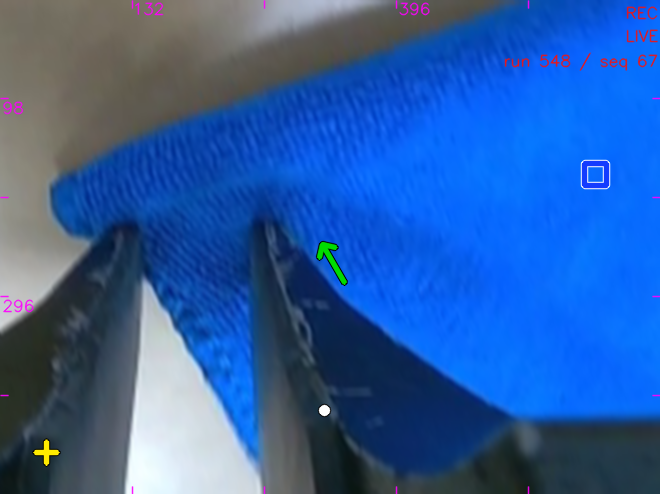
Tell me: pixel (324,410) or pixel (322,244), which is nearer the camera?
pixel (324,410)
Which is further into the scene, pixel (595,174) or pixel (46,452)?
pixel (595,174)
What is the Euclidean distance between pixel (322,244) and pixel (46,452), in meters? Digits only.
0.084
